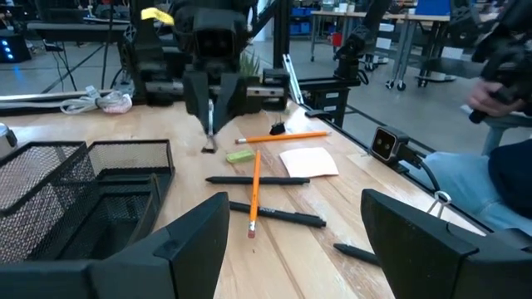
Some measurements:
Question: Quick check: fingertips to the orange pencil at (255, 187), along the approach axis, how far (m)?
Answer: Estimated 0.214 metres.

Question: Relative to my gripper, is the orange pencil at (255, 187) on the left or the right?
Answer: left

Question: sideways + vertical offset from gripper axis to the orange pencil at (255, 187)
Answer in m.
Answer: Go 0.027 metres to the left and 0.106 metres down.

